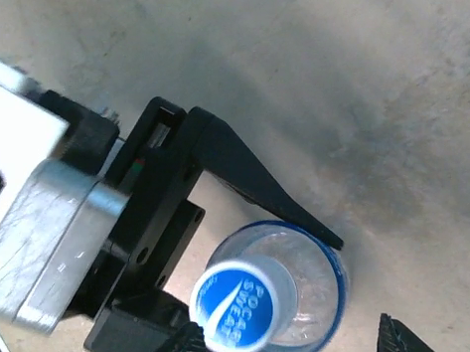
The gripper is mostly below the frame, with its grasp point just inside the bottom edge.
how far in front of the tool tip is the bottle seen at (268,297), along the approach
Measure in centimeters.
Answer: 2.3cm
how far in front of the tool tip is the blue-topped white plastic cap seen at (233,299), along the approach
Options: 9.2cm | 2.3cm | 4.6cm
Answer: 2.3cm
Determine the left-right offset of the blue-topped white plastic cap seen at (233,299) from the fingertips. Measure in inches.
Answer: 0.7in left
